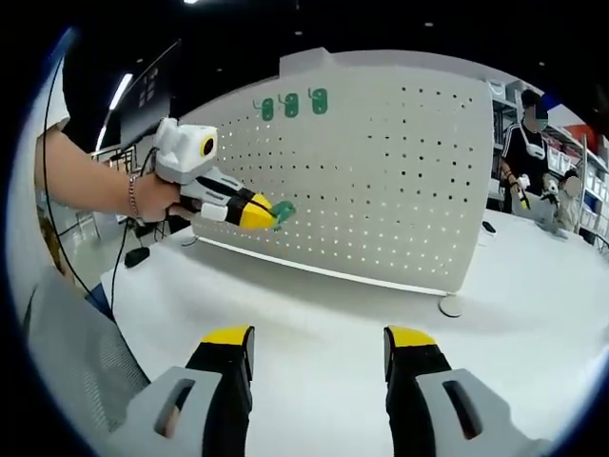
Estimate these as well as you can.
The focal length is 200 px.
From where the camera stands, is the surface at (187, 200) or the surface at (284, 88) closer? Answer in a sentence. Between the surface at (284, 88) and the surface at (187, 200), the nearer to the camera turns out to be the surface at (187, 200).
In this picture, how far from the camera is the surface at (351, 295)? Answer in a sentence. The surface at (351, 295) appears at a camera distance of 13.2 inches.
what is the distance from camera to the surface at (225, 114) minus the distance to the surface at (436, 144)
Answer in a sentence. The difference in camera distance, the surface at (225, 114) minus the surface at (436, 144), is 4.7 inches.
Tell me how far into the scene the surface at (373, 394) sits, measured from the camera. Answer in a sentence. As far as I can tell, the surface at (373, 394) is 6.6 inches from the camera.
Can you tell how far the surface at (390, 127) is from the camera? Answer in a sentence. Along the camera's viewing axis, the surface at (390, 127) is 9.7 inches out.
